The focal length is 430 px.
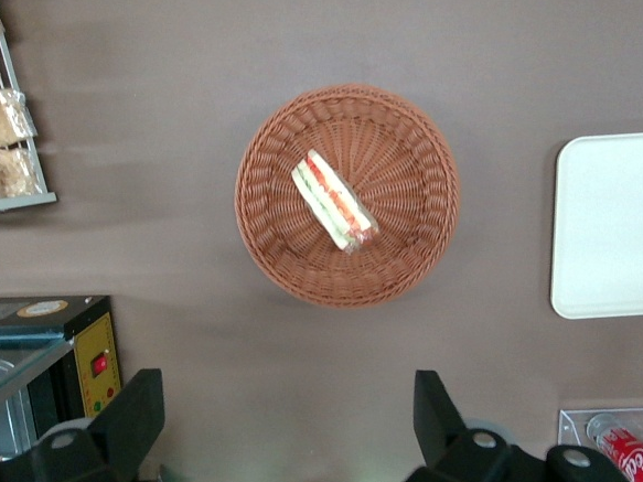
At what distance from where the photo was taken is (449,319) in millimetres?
648

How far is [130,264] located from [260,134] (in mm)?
289

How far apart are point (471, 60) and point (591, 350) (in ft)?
1.547

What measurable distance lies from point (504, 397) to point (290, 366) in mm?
342

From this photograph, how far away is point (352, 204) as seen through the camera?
19.94 inches

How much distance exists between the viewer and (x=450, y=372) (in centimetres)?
66.6

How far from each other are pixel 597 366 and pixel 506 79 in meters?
0.458

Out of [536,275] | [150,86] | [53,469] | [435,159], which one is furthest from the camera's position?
[536,275]

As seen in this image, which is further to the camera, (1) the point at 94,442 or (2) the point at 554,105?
(2) the point at 554,105

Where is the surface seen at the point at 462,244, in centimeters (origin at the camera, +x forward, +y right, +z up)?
(62.4, 20.6, -0.5)

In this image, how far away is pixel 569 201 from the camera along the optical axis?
0.605 m

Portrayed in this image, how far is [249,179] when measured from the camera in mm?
561

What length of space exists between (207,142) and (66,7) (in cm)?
25.4

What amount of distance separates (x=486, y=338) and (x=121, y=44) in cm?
67.4

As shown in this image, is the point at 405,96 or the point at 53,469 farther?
the point at 405,96

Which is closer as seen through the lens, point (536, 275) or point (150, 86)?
point (150, 86)

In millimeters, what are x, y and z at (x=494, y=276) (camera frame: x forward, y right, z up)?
(632, 257, -52)

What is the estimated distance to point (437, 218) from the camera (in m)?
0.574

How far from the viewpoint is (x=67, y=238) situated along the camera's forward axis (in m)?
0.638

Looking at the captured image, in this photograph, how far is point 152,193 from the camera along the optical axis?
62.0cm

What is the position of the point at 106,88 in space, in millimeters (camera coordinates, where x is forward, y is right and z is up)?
(591, -299, 211)

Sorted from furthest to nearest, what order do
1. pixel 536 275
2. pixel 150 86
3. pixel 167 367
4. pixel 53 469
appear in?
pixel 167 367 > pixel 536 275 > pixel 150 86 > pixel 53 469

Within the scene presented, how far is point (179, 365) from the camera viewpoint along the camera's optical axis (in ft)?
2.216
